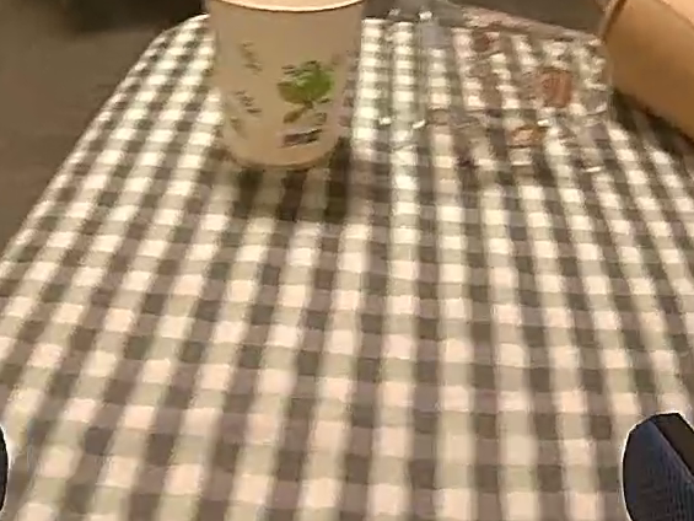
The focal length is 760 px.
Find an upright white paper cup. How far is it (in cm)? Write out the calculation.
Pixel: (284, 60)
Opposite edges: (213, 61), (355, 61)
Size in the image = 355 - 213 = 142 px
True size ~ 5.8 cm
Depth = focal length * true size / size in the image = 760 * 5.8 / 142 = 31.0 cm
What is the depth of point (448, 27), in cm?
31.6
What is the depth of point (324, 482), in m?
0.20
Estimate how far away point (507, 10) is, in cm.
196.3
